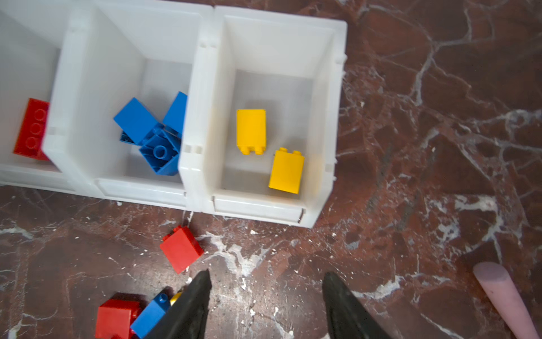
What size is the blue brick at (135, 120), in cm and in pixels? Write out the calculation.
Real span ~ 4.2 cm
Endpoints: (123, 108), (151, 137)
Apparent span = sqrt((151 - 123)**2 + (137 - 108)**2) = 40 px
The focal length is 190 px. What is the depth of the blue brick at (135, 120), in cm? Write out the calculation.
Depth = focal length * real span / apparent span = 190 * 4.2 / 40 = 19.9 cm
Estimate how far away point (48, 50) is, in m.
0.244
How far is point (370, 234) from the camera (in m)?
0.233
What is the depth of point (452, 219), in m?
0.232
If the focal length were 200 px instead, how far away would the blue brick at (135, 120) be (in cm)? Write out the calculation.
Depth = focal length * real span / apparent span = 200 * 4.2 / 40 = 21.0 cm
